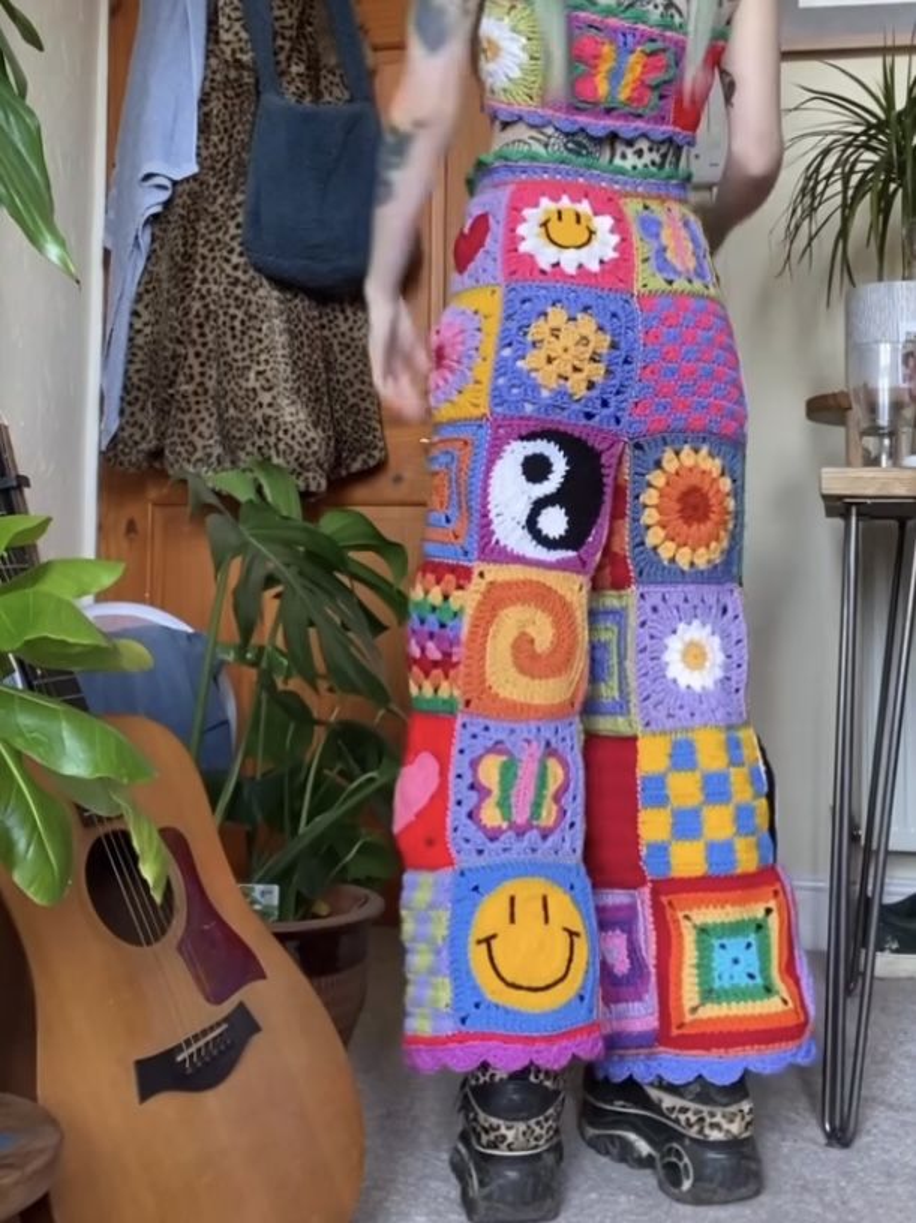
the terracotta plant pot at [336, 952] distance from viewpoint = 2.72 metres
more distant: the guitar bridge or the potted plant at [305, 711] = the potted plant
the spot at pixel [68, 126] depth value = 3.63 metres
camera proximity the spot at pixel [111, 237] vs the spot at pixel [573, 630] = the spot at pixel [573, 630]
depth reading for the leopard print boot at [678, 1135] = 2.43 metres
